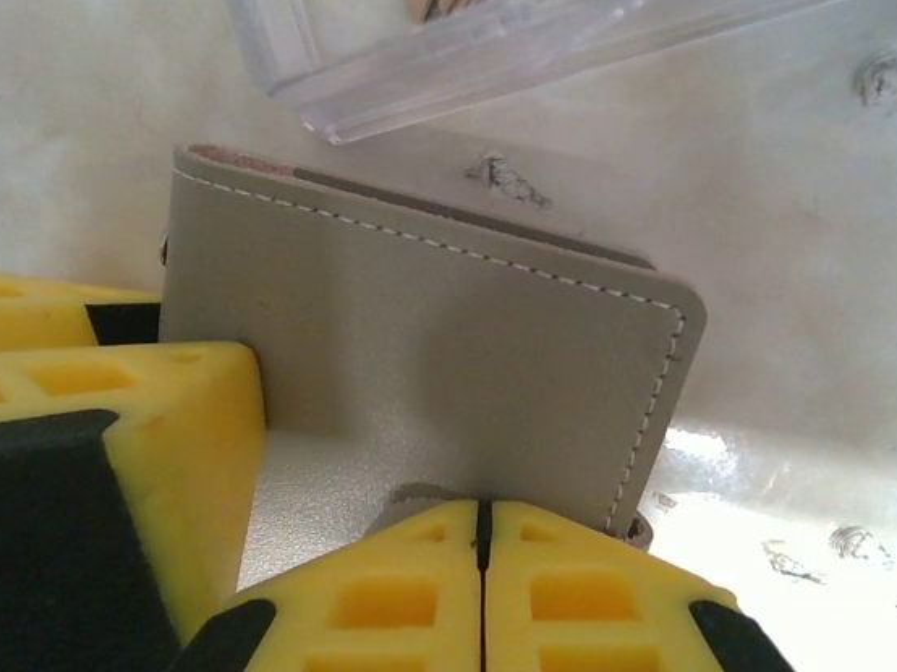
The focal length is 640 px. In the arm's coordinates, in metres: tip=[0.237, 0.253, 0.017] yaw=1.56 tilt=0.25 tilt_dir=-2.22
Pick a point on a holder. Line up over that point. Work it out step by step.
Holder: at (449, 334)
Spot straight below the gripper: (504, 466)
Error right in the image ≈ -0.005 m
Error up in the image ≈ 0.031 m
Image right, in the arm's axes = (cos(yaw), sin(yaw)) = (cos(1.56), sin(1.56)) = (0.011, 1.000)
Image up, in the arm's axes = (-sin(yaw), cos(yaw)) = (-1.000, 0.011)
Move = error right * image right + error up * image up = -0.005 * (0.011, 1.000) + 0.031 * (-1.000, 0.011) = (-0.031, -0.005) m
Goal = tip + move = (0.237, 0.253) + (-0.031, -0.005) = (0.206, 0.248) m
Distance to move = sqrt((-0.031)^2 + (-0.005)^2) = 0.031 m
Already lined up (within 0.02 m)? 0.031 >= 0.02, so no
